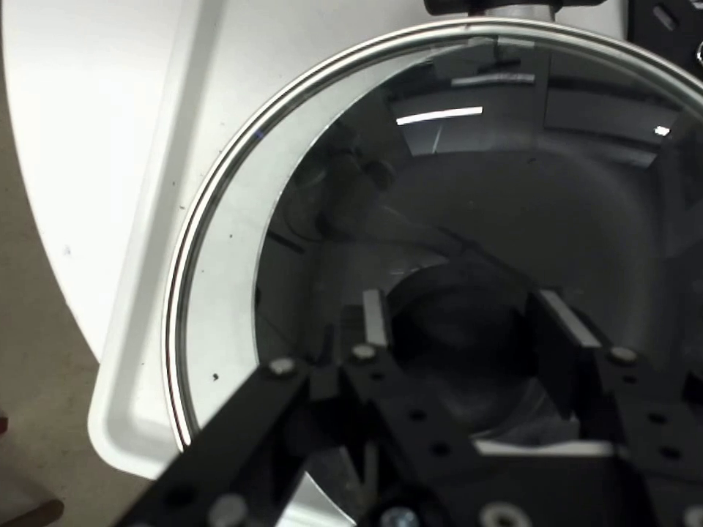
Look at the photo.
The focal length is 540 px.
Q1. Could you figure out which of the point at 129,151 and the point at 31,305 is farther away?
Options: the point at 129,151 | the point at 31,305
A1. the point at 31,305

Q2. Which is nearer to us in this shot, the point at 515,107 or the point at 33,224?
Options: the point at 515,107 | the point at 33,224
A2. the point at 515,107

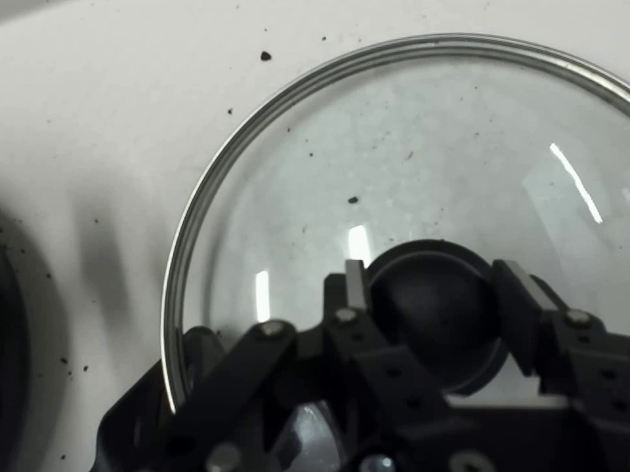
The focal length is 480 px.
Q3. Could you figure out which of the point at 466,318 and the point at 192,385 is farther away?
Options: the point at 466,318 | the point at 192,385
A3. the point at 192,385

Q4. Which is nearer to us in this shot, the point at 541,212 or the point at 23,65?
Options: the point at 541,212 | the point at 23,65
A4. the point at 541,212

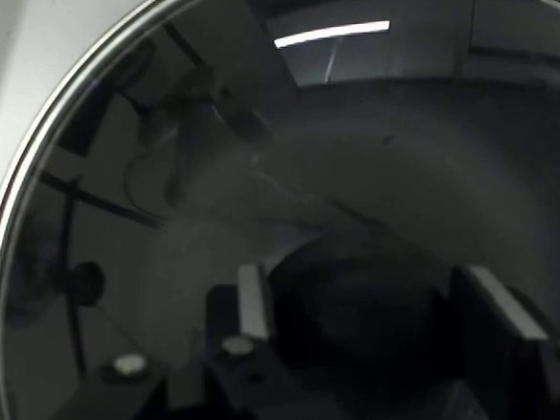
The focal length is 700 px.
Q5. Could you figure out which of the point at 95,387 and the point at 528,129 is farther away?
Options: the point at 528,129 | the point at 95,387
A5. the point at 528,129

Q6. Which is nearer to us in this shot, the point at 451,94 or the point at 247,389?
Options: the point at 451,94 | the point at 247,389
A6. the point at 247,389

